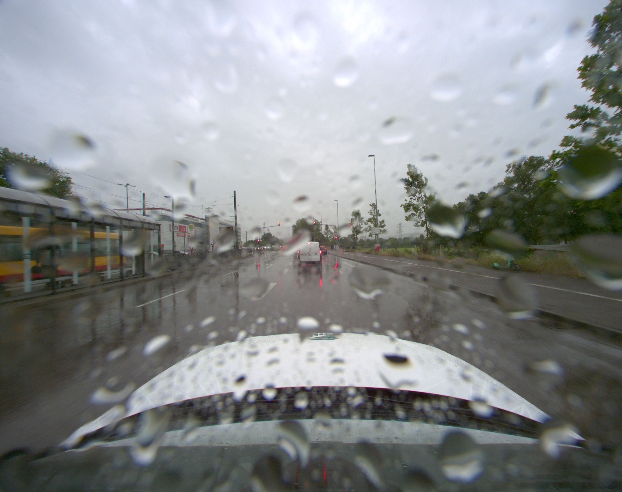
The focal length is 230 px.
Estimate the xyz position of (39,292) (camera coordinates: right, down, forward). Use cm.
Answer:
(-818, 140, 691)

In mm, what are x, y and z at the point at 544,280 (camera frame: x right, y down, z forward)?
(7266, 1133, 7372)

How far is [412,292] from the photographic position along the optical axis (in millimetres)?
7298

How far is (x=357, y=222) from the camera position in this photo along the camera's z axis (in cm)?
4459

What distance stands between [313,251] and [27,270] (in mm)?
12240

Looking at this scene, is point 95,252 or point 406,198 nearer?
point 95,252

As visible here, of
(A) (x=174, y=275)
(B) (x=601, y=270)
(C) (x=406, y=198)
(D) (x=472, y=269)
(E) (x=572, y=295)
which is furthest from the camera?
(C) (x=406, y=198)

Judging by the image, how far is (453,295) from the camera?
21.9 feet

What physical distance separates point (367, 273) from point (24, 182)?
153 feet

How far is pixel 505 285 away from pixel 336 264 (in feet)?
144

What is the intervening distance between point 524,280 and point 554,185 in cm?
354

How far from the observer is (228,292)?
7695mm

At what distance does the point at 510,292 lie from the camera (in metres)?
6.38

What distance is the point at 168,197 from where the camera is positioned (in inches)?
569

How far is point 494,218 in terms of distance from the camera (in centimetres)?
3844

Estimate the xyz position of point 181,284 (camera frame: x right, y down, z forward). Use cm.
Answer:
(-855, 249, 1488)

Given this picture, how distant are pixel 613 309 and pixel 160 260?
1665 cm

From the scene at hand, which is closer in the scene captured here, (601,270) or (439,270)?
(601,270)

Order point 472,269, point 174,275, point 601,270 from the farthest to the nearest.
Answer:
point 174,275 → point 472,269 → point 601,270

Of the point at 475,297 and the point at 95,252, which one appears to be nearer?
the point at 475,297

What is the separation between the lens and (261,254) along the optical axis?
142 ft

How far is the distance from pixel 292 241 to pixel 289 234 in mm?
542

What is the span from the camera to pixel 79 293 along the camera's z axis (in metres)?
7.40
